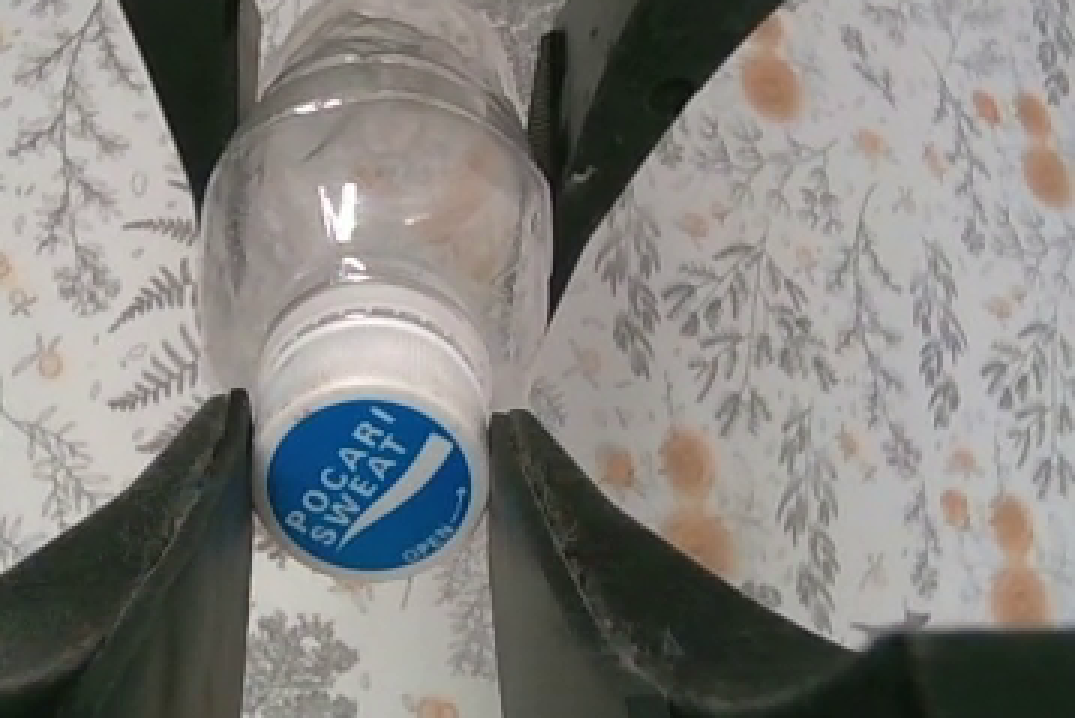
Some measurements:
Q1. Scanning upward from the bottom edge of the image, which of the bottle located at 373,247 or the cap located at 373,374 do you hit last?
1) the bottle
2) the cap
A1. 1)

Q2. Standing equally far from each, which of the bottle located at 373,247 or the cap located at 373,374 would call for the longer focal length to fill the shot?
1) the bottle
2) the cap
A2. 2)

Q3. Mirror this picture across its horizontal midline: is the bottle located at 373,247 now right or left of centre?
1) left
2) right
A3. 1)

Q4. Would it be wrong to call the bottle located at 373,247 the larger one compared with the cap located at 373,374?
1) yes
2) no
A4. 2)

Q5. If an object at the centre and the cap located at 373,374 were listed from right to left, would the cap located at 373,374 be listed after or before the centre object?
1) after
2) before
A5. 1)

